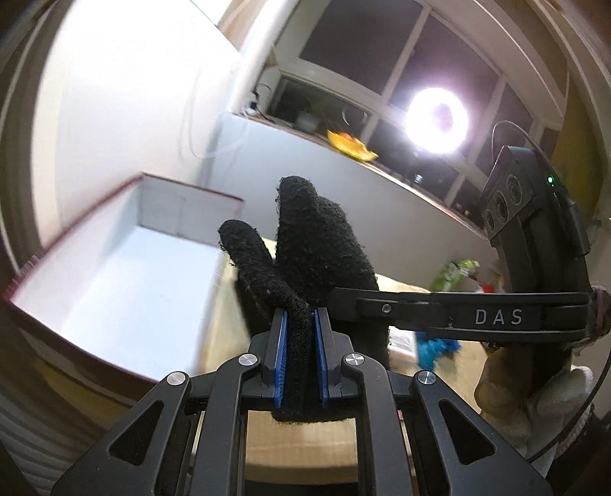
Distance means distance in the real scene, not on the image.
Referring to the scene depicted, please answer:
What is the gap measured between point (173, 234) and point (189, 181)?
311mm

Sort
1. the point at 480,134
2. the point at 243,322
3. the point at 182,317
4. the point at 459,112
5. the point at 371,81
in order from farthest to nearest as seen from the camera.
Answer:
the point at 480,134, the point at 371,81, the point at 459,112, the point at 243,322, the point at 182,317

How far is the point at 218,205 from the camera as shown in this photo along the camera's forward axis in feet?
1.172

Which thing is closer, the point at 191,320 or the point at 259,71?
the point at 191,320

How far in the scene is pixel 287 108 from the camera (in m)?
1.266

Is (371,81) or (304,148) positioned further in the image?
(371,81)

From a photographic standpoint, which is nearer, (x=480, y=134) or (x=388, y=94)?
(x=388, y=94)

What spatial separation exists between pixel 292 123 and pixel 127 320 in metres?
1.417

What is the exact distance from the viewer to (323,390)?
2.69 inches

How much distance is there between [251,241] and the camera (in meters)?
0.153

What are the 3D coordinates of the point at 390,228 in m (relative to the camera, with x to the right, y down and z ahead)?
(0.355, -0.100, 0.884)

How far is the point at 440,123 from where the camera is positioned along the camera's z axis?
749mm

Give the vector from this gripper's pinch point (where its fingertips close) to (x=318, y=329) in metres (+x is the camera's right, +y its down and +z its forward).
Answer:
(0.008, 0.000, -0.027)

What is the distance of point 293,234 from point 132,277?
0.850 feet

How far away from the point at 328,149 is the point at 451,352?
68.6 centimetres

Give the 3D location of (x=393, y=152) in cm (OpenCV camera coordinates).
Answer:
(63.7, -69.6, 141.8)

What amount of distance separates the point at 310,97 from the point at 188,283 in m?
1.383

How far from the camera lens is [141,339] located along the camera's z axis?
0.684 feet

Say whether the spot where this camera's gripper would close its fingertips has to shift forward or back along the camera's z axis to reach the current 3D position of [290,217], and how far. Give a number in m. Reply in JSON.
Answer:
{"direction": "forward", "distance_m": 0.034}

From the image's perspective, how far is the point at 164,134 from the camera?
13.49 inches

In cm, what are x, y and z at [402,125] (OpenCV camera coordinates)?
(68.5, -86.4, 130.8)

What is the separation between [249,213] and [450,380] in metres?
0.780

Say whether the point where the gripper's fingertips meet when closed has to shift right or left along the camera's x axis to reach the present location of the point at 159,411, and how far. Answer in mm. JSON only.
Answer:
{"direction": "left", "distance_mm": 46}

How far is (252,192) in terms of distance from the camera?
30.87 inches

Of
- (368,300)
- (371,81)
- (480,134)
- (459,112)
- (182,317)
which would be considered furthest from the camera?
(480,134)

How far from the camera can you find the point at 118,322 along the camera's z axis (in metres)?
0.208

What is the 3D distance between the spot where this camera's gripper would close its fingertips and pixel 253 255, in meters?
0.048
